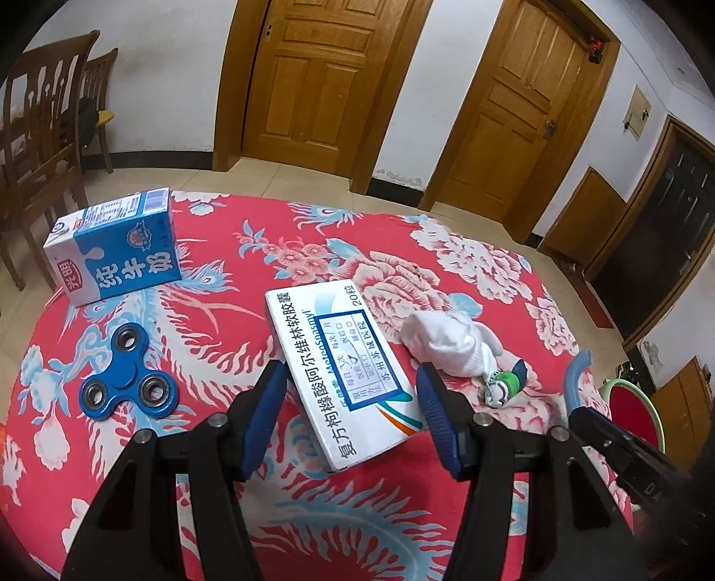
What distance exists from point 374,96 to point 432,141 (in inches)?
17.51

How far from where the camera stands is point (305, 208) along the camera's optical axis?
0.298 metres

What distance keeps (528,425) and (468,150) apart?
191.5 cm

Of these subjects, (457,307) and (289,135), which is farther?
(289,135)

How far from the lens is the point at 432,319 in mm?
173

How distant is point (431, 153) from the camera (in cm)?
143.5

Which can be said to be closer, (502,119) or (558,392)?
(558,392)

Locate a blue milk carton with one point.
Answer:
[116,250]

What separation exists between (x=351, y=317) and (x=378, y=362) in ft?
0.084

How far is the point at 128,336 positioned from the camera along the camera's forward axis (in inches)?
5.31

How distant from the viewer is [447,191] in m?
1.831

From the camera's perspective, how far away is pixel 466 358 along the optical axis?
0.170m

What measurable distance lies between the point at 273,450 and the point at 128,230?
0.167m

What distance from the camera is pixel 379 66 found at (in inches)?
46.50

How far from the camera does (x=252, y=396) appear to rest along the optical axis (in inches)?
3.44

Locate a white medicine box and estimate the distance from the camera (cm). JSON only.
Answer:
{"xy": [340, 376], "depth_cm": 11.4}

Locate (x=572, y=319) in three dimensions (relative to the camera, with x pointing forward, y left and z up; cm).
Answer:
(139.0, -144.4, -15.7)

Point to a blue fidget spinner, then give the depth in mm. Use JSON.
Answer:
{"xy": [128, 380], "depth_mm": 114}

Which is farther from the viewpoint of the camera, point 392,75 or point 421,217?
point 392,75

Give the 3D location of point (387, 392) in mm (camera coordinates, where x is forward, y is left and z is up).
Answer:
(115, -15, -43)
